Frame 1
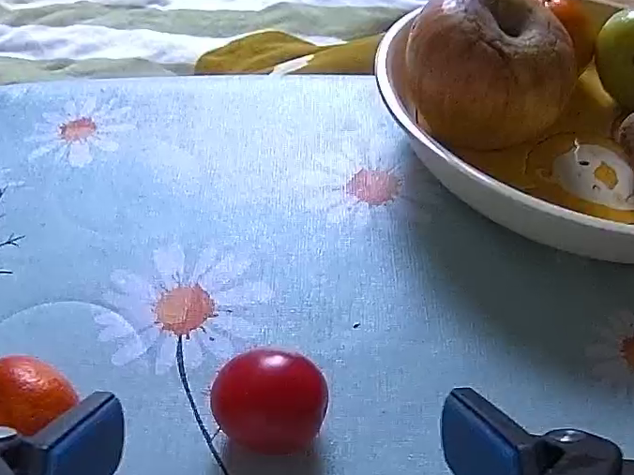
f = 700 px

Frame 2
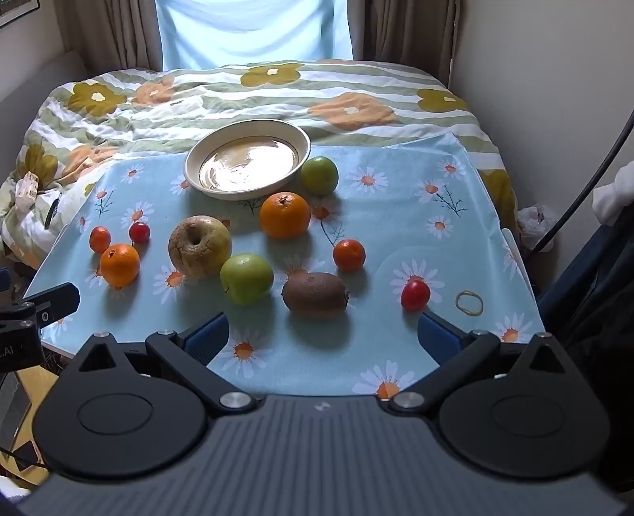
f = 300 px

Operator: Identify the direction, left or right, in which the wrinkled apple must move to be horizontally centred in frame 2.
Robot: Right.
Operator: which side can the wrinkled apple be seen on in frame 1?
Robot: Right.
